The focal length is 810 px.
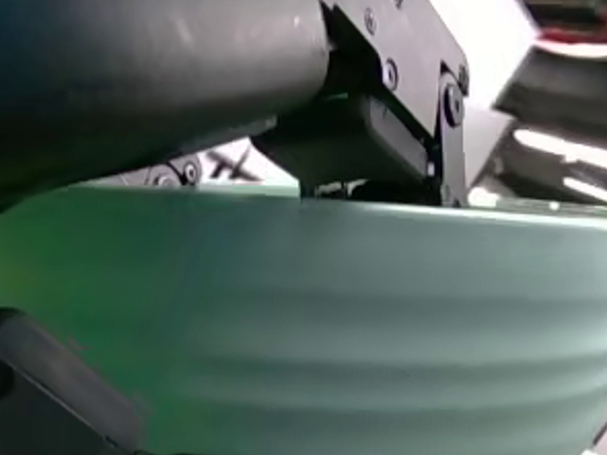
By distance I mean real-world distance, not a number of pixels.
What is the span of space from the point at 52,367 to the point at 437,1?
7.348 feet

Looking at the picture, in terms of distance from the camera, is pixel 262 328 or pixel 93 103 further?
pixel 262 328

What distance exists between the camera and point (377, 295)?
10.3 cm

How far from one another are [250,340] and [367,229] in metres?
0.021

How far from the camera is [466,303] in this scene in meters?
0.105

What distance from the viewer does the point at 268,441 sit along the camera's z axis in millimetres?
108

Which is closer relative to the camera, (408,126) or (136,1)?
(136,1)

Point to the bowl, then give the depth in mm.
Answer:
(354, 377), 106 mm

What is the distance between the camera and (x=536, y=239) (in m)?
0.108

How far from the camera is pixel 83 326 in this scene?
10.7 cm

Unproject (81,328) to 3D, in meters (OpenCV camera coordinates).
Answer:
(-0.029, 0.013, 0.108)

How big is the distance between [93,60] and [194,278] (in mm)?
45

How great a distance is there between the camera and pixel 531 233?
0.355 feet

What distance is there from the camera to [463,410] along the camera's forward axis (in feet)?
0.369

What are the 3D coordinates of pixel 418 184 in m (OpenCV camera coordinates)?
(0.016, -0.006, 0.116)

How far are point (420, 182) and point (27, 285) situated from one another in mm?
55

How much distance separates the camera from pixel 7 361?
0.247ft
